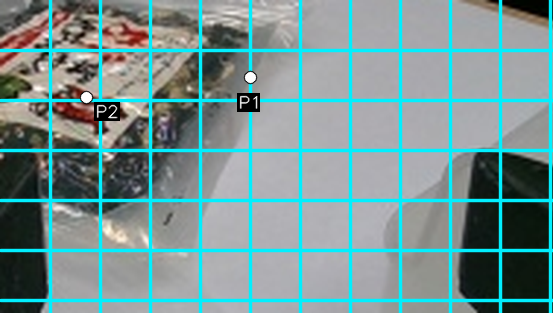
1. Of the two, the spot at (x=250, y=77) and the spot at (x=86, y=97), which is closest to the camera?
The spot at (x=86, y=97).
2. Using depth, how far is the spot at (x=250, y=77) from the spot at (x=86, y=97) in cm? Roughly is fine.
Approx. 9 cm.
